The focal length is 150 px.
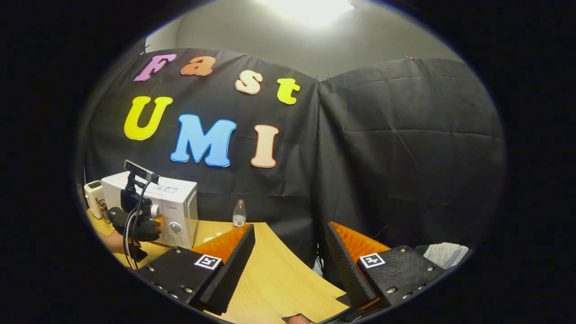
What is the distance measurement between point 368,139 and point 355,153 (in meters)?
0.121

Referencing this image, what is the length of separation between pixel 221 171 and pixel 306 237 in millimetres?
770

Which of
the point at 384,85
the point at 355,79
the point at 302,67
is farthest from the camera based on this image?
the point at 302,67

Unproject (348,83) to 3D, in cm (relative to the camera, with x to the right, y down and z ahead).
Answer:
(43.3, -68.7, 84.7)

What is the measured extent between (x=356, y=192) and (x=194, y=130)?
1017 mm

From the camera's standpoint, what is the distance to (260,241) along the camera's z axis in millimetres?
578

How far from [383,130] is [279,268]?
87.5cm

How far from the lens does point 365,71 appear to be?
28.69 inches

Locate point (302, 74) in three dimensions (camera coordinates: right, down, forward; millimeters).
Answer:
(115, -923, 1047)

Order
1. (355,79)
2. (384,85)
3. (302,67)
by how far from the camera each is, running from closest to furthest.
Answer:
(384,85)
(355,79)
(302,67)

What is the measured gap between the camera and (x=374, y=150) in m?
0.680

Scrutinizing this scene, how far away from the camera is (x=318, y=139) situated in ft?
3.170

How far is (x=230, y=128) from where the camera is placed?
0.778 meters

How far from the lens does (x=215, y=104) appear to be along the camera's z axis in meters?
0.713

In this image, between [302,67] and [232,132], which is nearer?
[232,132]

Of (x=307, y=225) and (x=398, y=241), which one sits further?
(x=307, y=225)

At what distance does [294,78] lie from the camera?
100.7cm

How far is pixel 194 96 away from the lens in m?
0.630

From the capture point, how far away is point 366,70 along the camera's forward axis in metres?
0.723

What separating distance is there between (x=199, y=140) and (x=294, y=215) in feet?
2.677

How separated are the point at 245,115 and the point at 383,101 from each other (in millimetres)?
856

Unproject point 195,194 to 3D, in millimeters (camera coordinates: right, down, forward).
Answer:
(-450, 161, 568)

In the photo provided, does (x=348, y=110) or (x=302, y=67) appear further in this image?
(x=302, y=67)
